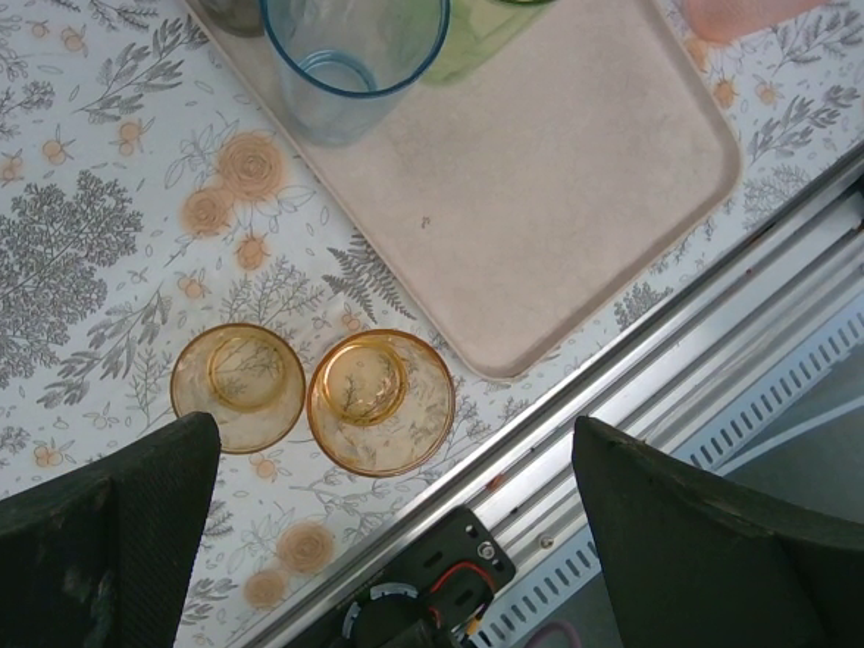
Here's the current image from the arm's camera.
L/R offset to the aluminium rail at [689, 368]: Right: 24 centimetres.
